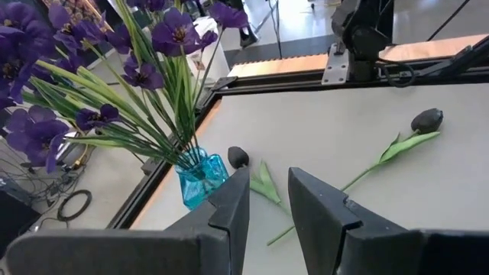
For alignment with the dark bud at (426, 121), what lateral step should the arm take? Tell me briefly.
Roughly 261 millimeters right.
Robot, how far forward along the gripper's axis is the dark bud at (426, 121) from your fingertips? Tell me briefly.
About 261 millimeters.
